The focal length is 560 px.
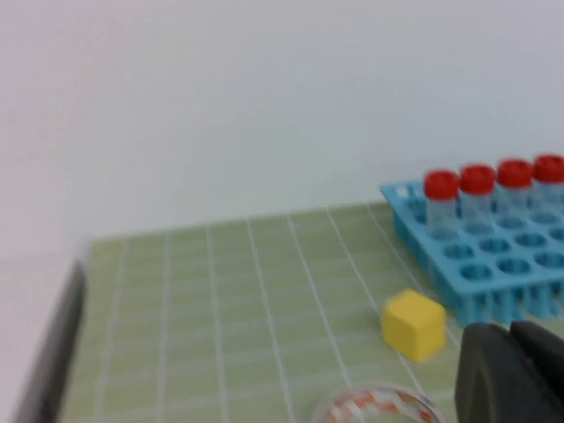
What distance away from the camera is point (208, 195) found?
0.67m

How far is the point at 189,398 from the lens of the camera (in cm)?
43.5

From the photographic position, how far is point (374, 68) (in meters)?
0.62

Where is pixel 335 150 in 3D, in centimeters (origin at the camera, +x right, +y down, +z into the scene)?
(6.3, -7.1, 66.2)

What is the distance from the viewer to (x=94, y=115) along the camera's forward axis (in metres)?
0.61

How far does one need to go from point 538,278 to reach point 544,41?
0.32m

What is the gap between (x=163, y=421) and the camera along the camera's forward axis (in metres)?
0.42

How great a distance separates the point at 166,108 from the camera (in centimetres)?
61.6

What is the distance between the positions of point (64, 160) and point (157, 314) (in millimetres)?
217

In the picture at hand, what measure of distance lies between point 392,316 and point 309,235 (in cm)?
21.2

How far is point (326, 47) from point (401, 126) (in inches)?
5.09

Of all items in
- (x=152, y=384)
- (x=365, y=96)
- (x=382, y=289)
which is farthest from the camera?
(x=365, y=96)

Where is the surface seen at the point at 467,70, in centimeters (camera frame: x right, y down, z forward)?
(20.7, -15.8, 63.7)

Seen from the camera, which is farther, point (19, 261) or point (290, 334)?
point (19, 261)

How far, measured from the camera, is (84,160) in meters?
0.63

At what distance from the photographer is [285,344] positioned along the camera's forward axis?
0.48 meters

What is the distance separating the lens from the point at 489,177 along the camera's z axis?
491 millimetres

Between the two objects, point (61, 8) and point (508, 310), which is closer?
point (508, 310)

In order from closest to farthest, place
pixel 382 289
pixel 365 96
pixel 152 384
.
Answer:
pixel 152 384, pixel 382 289, pixel 365 96

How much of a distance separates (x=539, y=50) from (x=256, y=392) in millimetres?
488

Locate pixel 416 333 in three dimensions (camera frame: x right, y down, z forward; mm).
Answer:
(104, 94, 432)

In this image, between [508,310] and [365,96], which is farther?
[365,96]

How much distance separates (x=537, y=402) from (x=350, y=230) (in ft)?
1.86
